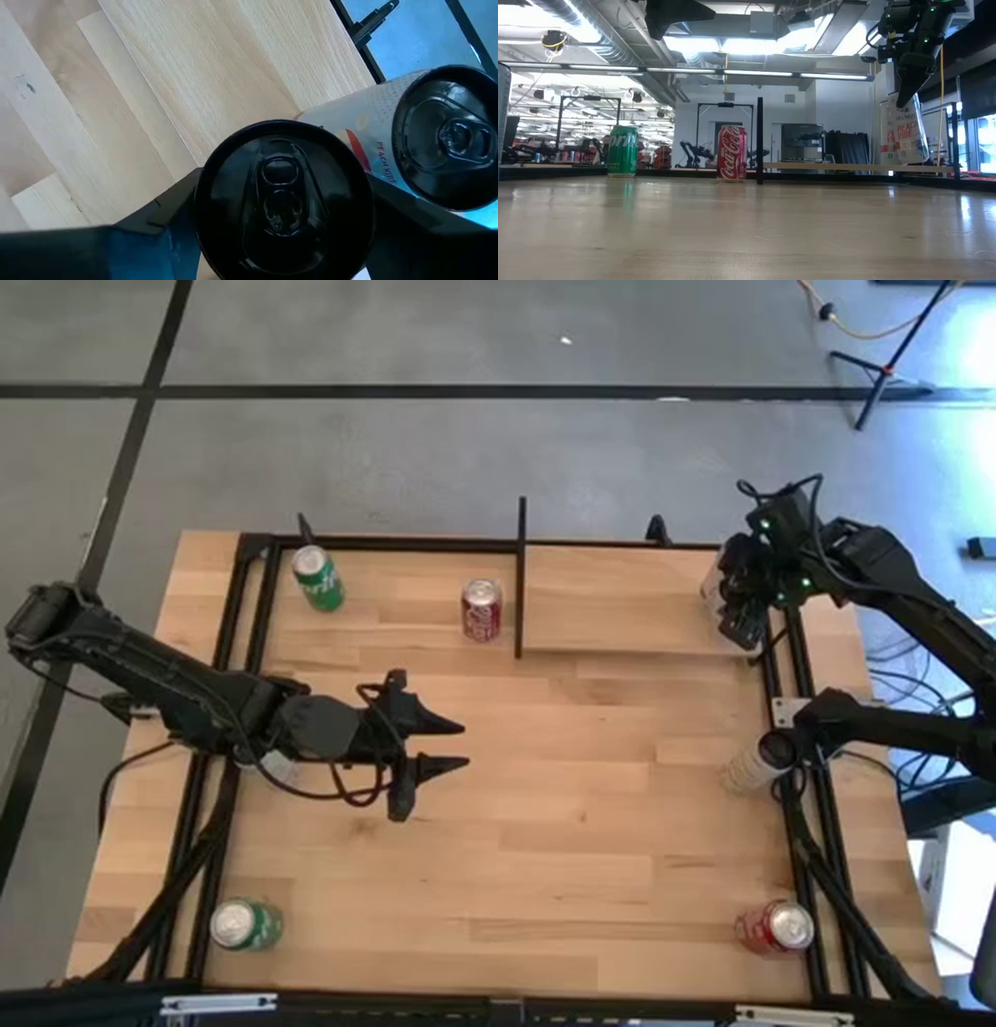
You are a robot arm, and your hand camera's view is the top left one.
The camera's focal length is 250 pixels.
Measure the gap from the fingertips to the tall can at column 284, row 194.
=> Roughly 2.4 cm.
